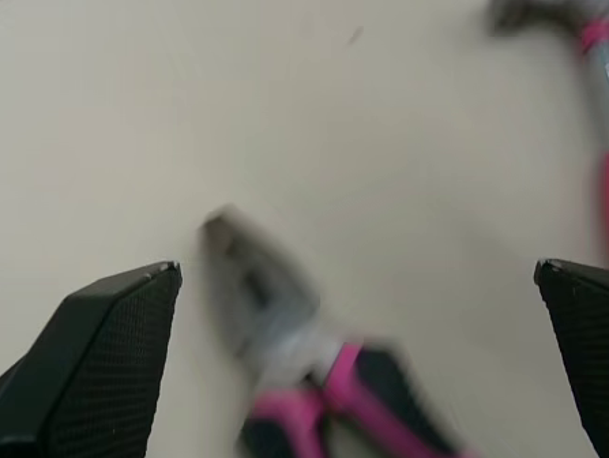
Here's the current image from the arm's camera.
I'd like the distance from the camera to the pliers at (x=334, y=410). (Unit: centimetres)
13.8
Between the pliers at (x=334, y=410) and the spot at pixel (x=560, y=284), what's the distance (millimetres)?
70
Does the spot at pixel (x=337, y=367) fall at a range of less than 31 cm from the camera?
Yes.
